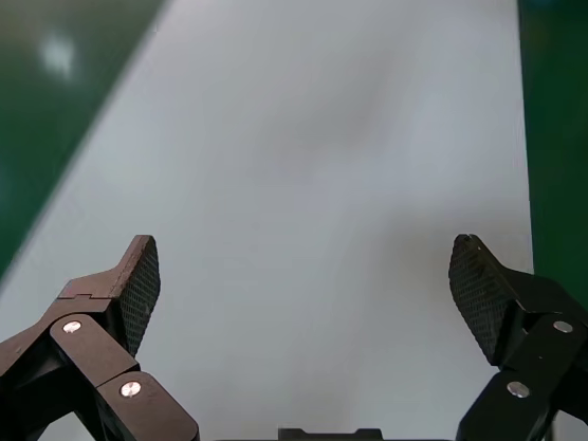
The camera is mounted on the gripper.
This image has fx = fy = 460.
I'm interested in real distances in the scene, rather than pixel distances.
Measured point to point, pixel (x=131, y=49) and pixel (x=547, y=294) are 60.6 cm apart.
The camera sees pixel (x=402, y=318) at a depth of 46.6 cm.
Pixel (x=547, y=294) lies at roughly 12.2 cm from the camera.
